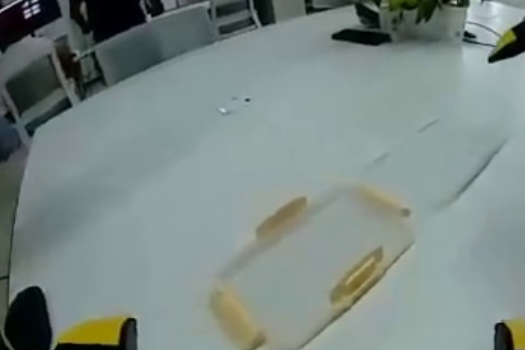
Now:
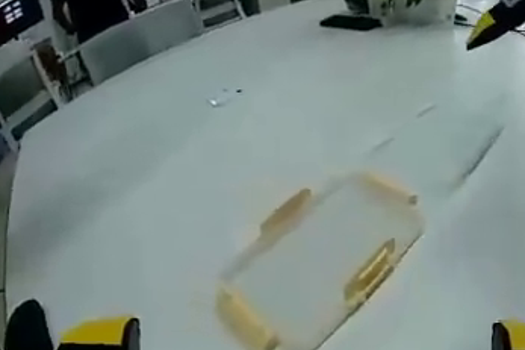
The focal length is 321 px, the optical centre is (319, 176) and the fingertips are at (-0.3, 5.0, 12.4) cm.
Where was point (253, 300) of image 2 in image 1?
[246, 299]
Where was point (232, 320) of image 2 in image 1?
[224, 317]
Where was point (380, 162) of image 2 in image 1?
[377, 175]
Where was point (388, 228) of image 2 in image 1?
[379, 237]
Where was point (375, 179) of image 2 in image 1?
[371, 192]
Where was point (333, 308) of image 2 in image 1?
[320, 310]
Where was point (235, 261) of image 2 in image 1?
[233, 260]
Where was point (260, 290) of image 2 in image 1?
[253, 290]
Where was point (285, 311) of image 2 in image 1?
[275, 311]
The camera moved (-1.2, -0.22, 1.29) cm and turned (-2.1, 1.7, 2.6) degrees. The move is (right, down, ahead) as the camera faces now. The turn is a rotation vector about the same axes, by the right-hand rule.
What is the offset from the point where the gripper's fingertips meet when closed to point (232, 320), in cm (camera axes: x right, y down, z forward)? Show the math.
Match in image 1: (224, 317)
Lens distortion: large, but it mostly cancels out here
Corrected for the turn = (224, 317) rotated by (2.1, -1.7, -2.6) degrees = (221, 309)
Shift in x = 221 - 232 = -11 px
Pixels from centre = 221 - 319 = -98 px
Depth = (focal length × move right - pixels from centre × move ahead) / shift = (321 × (-1.2) - (-98) × 1.29) / (-11) = (-385.2 - (-126.42)) / (-11) = -258.78 / (-11) = 23.5 cm
Right of the camera ≈ -7.0 cm
Down from the camera ≈ 11.6 cm
Offset = (right, down, depth) - fingertips = (-7.0, 11.6, 23.5) - (-0.3, 5.0, 12.4) = (-6.7, 6.6, 11.1) cm
Between the fingers? no
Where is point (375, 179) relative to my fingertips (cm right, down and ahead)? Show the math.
Match in image 1: (371, 192)
Lens distortion: too large to triangulate
Depth by eye ≈ 33.7 cm
Right of the camera = (x - centre x) × depth / focal length = (375 - 319) × 33.7 / 321 = 5.9 cm
Down from the camera = (y - centre y) × depth / focal length = (179 - 176) × 33.7 / 321 = 0.3 cm
Offset = (right, down, depth) - fingertips = (5.9, 0.3, 33.7) - (-0.3, 5.0, 12.4) = (6.2, -4.7, 21.3) cm
Between the fingers? no
